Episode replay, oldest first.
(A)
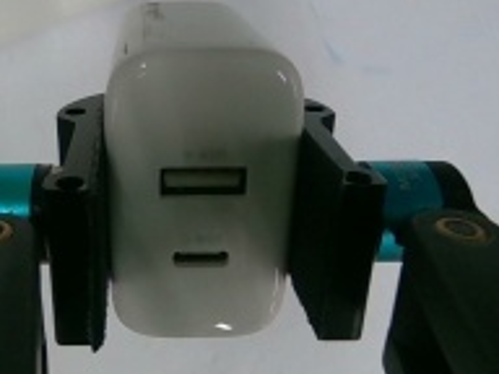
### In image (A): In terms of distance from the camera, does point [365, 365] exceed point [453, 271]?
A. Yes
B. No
A.

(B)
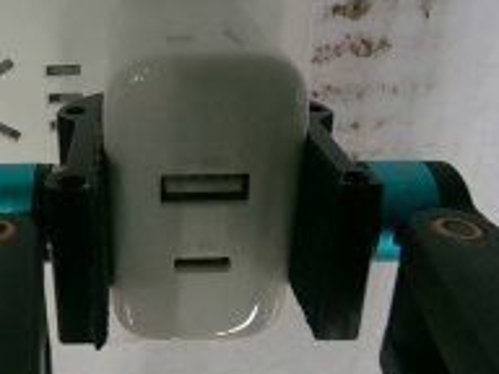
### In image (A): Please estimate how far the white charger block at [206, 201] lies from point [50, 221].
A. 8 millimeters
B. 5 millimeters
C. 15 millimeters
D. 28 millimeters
D.

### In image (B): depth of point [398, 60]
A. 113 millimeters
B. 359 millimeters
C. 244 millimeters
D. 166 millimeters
D.

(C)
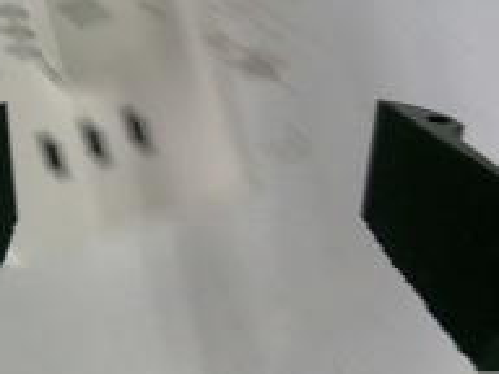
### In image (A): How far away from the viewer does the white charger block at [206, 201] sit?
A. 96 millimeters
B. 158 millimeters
A.

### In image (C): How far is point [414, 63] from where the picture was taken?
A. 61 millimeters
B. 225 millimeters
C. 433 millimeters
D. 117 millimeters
B.

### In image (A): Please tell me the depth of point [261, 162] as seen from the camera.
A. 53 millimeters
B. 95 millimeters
B.

